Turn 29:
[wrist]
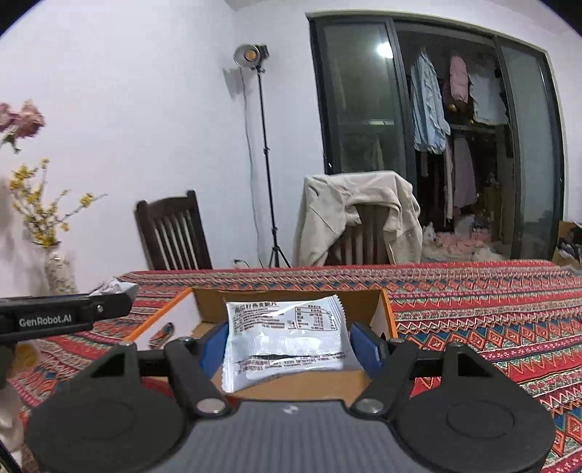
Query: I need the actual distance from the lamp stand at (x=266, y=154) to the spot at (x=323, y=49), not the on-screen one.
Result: 0.99 metres
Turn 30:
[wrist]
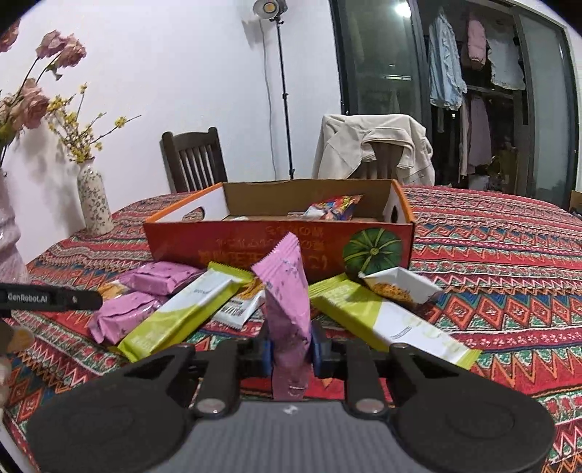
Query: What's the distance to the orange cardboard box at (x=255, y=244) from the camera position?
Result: 0.28 metres
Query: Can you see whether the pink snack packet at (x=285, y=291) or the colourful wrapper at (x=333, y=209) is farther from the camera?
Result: the colourful wrapper
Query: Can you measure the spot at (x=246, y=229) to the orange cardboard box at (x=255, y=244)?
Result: 0.02 metres
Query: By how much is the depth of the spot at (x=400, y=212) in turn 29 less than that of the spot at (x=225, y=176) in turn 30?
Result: 0.19 metres
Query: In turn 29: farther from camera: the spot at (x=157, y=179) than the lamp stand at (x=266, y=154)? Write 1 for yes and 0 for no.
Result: 0
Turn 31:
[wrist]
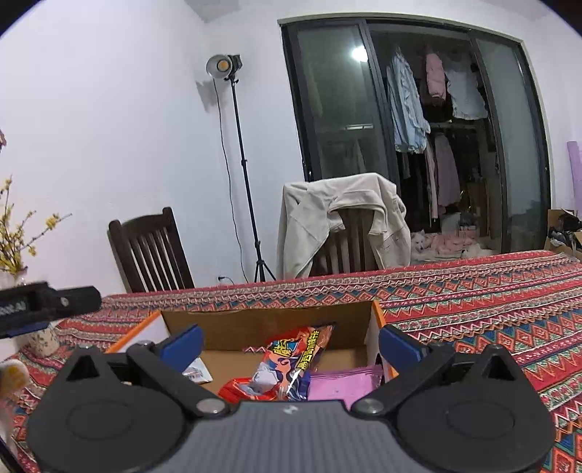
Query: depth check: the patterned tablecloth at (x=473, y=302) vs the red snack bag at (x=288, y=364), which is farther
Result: the patterned tablecloth
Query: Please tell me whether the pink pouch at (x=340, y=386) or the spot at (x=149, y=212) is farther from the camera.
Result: the spot at (x=149, y=212)
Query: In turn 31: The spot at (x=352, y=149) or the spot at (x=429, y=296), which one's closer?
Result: the spot at (x=429, y=296)
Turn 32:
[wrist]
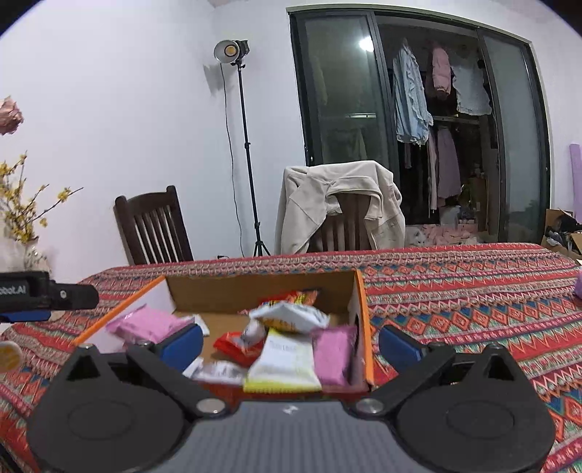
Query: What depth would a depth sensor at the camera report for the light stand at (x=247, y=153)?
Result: 1.71 metres
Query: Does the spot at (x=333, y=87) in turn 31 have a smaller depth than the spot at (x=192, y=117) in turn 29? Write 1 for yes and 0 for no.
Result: 0
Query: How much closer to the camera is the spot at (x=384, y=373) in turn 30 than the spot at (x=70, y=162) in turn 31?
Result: 0.51 metres
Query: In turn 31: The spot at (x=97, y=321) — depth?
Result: 0.54 metres
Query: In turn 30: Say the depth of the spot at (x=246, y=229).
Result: 0.28 metres
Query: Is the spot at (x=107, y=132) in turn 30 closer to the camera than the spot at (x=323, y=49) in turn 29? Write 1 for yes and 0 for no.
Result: 1
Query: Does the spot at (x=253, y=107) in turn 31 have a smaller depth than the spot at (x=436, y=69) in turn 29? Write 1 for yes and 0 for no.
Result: 1
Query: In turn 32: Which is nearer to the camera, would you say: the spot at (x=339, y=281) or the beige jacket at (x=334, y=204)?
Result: the spot at (x=339, y=281)
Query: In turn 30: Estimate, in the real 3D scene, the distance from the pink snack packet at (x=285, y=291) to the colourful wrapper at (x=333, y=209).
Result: 0.30 metres
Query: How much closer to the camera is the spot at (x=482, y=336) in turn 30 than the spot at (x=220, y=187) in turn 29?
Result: 1.28 metres
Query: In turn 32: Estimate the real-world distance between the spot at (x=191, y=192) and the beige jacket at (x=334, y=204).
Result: 0.75 metres
